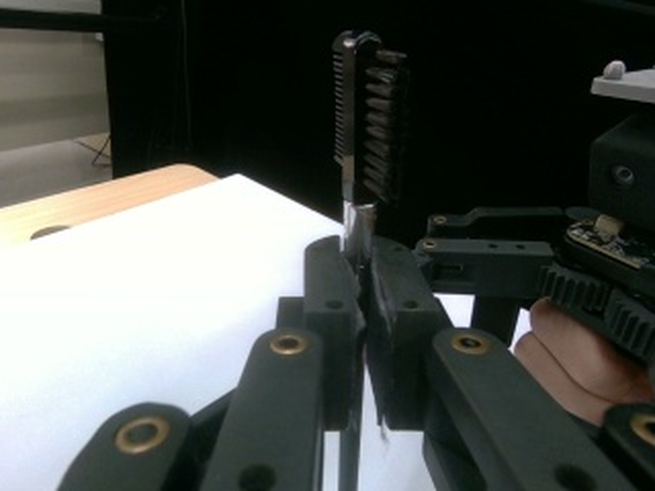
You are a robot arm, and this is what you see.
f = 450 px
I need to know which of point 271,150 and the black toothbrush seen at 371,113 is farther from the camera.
point 271,150

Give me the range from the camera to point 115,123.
~1289 mm

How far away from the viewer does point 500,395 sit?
~60 mm

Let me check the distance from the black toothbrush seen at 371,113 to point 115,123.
~1403 mm

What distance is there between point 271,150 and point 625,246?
~1189 mm

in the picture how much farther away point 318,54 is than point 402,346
~1015 mm

